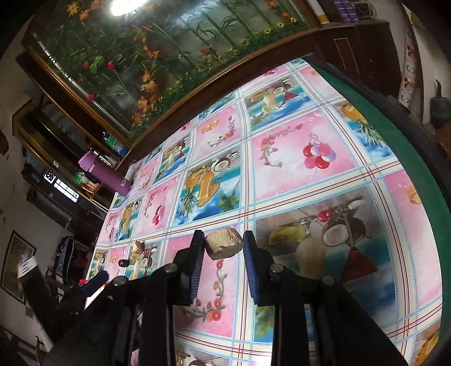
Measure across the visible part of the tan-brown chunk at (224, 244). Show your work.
Physical size ≈ 2.2 cm
Edges: (218, 228), (229, 257)
Apparent size = √((229 - 218)² + (257 - 228)²) = 31 px
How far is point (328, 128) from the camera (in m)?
0.19
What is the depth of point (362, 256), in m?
0.10
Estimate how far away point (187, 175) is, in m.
0.34
